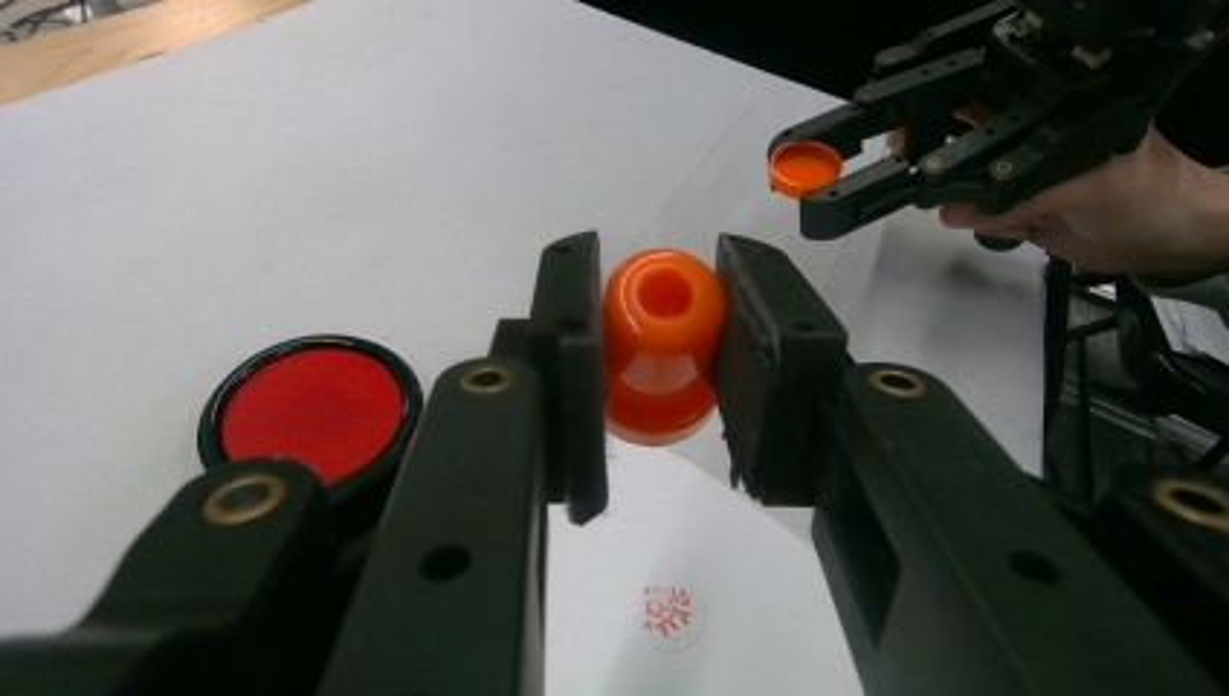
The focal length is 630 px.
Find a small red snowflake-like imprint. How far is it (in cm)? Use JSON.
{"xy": [676, 616], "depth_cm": 19.4}
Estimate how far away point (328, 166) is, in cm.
31.1
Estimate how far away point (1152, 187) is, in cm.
23.8
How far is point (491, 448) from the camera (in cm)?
6.3
